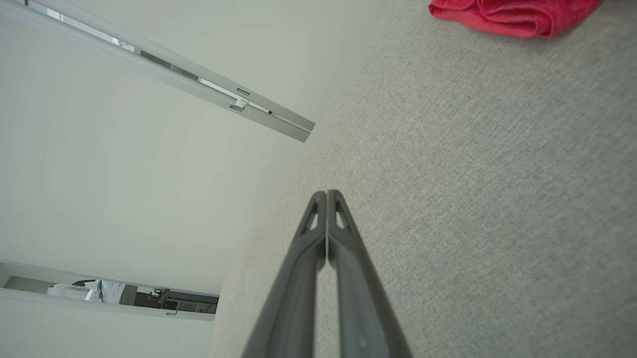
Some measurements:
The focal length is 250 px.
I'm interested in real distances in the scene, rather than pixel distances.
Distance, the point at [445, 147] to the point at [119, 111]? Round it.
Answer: About 0.82 meters.
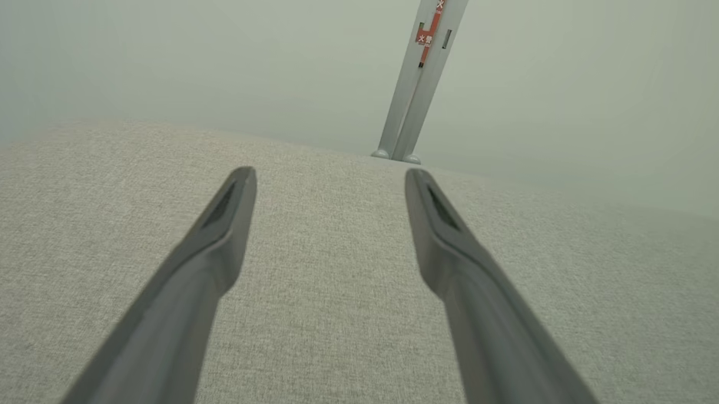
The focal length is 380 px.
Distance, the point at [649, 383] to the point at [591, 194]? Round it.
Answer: About 0.72 meters.
